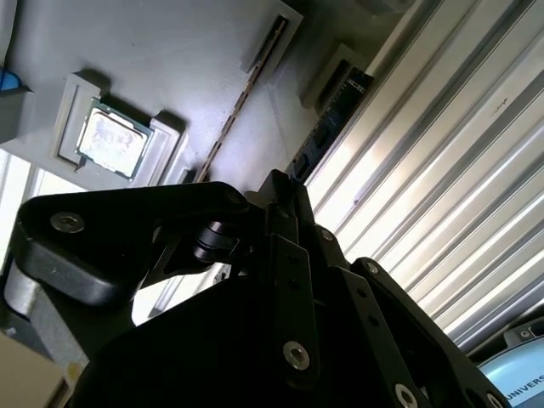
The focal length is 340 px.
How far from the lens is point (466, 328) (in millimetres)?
281

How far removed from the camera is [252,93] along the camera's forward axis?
18.7 centimetres

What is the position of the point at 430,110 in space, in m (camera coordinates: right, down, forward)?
(0.094, -0.055, 0.198)

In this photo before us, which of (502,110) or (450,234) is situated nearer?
(502,110)

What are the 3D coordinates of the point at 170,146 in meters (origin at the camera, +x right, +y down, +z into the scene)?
(-0.058, -0.033, 0.194)

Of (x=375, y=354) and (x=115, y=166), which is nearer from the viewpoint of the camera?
(x=375, y=354)

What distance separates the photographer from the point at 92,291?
0.222 feet

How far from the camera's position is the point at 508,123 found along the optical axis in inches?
7.85

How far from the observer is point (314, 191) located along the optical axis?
0.737 ft

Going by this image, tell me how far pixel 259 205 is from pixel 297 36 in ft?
0.342

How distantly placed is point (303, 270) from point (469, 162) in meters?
0.176

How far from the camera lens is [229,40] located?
0.573 ft

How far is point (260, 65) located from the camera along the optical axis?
0.171 meters

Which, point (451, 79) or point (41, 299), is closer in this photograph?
point (41, 299)

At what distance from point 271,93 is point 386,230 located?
0.412 feet

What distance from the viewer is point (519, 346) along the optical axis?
24.8 centimetres

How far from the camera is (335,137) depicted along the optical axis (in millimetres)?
138

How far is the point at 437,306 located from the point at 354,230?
0.342 ft

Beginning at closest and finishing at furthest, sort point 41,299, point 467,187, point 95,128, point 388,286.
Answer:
point 41,299 < point 388,286 < point 95,128 < point 467,187

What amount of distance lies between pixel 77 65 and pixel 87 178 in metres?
0.069

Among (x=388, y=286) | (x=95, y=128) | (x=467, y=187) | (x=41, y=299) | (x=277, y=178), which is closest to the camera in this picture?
(x=41, y=299)

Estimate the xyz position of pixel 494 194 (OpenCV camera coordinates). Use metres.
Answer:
(0.148, -0.006, 0.222)

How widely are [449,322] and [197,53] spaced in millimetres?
279
